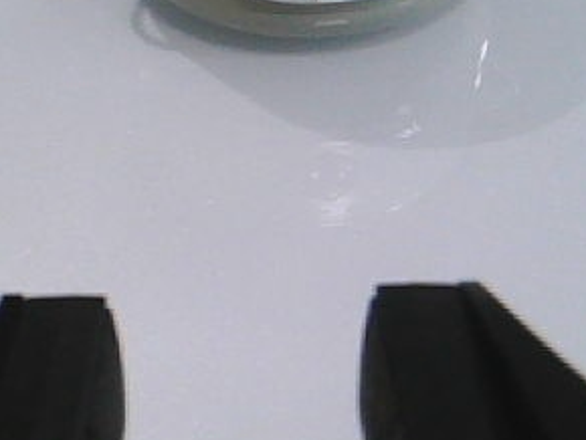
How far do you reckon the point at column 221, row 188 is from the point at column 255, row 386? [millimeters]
123 mm.
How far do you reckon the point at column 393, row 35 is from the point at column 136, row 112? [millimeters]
167 mm.
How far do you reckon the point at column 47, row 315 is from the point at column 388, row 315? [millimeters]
36 mm.
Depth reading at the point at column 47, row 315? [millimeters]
106 mm.
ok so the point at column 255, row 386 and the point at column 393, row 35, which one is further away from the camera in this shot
The point at column 393, row 35.
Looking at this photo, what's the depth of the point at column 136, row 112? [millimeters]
559 mm.
